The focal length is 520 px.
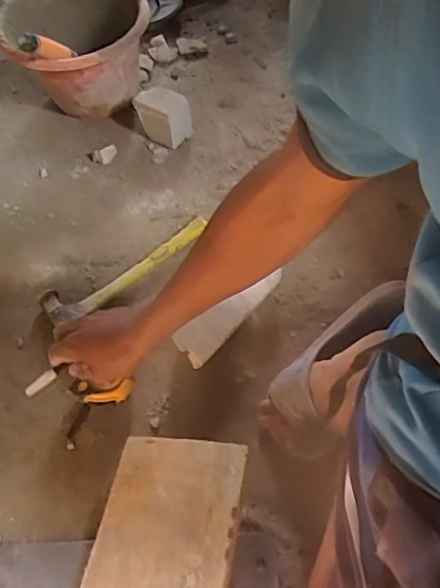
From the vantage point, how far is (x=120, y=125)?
95.1 cm

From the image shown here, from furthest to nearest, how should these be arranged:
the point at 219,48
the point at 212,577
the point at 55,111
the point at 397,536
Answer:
the point at 219,48 > the point at 55,111 > the point at 212,577 > the point at 397,536

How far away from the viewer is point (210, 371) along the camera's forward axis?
0.691 m

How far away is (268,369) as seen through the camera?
2.336ft

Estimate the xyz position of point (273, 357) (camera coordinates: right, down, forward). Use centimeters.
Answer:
(7.5, 8.7, 72.6)

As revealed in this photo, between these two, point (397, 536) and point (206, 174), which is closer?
point (397, 536)

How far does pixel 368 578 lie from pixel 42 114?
92.6cm

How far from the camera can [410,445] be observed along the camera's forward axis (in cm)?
38.9

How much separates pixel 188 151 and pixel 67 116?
10.11 inches

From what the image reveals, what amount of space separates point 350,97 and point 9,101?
1010mm

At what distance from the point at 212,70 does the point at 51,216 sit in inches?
18.16

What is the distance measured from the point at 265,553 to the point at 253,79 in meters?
0.852

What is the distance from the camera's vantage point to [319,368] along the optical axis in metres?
0.595

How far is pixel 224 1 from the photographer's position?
118.5 centimetres

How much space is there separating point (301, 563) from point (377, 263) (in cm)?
44.0

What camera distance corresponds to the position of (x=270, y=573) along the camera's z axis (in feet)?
1.929

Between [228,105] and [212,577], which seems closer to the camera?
[212,577]

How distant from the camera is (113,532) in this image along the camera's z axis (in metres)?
0.584

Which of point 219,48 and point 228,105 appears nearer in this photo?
point 228,105

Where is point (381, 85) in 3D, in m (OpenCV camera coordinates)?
(0.055, -0.071, 0.169)

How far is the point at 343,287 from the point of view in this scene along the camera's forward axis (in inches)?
31.18

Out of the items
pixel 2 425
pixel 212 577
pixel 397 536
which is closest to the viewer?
pixel 397 536

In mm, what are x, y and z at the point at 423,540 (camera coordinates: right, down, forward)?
(146, 177, 376)
